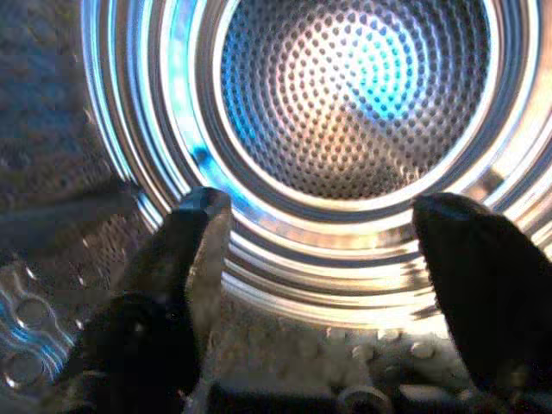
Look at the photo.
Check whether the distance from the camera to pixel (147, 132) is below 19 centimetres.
No
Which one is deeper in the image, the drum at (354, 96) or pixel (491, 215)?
drum at (354, 96)
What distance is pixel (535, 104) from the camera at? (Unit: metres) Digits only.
0.363
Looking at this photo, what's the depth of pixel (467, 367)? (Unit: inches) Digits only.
2.9
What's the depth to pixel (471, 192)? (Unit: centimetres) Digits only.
41.1
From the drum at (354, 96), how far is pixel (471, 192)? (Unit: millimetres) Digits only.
181
